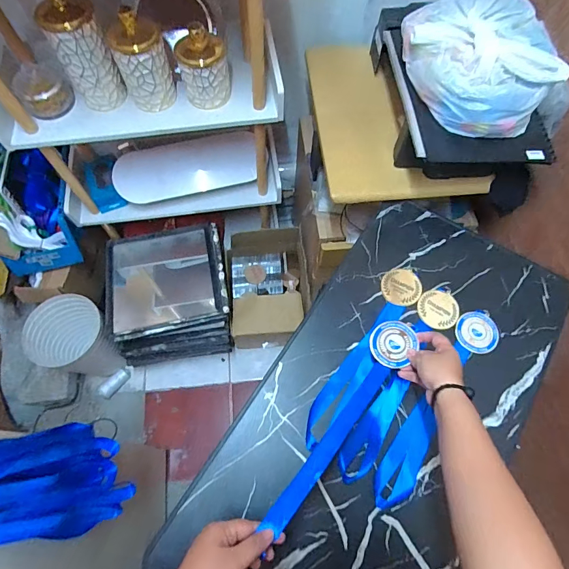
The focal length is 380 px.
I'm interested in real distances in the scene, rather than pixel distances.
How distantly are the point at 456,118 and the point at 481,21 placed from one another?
0.154m

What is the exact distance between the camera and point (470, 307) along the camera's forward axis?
0.704 meters

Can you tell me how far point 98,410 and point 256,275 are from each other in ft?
2.337

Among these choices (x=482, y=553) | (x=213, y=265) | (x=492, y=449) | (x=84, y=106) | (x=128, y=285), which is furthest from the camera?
(x=128, y=285)

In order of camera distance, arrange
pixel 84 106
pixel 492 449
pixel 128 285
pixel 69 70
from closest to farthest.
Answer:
1. pixel 492 449
2. pixel 69 70
3. pixel 84 106
4. pixel 128 285

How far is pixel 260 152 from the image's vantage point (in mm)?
992

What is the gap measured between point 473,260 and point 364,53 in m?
0.558

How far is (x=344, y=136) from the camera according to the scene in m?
0.864

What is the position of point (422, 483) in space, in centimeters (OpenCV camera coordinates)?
(21.5, 31.0, 58.8)

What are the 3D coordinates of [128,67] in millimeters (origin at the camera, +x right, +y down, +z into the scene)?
(-319, -442, 768)

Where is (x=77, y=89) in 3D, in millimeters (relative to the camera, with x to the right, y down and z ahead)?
(-459, -433, 836)

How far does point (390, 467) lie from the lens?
595 millimetres

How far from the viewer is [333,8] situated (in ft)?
3.281

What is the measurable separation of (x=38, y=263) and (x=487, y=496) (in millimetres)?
1228

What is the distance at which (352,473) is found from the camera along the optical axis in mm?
585

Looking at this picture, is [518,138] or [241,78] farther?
[241,78]

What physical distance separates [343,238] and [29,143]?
2.518ft

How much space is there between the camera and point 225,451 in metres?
0.604

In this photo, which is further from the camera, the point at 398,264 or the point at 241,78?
the point at 241,78

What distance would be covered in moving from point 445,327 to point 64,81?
0.968 m

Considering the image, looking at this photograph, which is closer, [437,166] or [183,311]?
[437,166]

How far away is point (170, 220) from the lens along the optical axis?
1.316m

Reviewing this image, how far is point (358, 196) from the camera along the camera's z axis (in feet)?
2.519
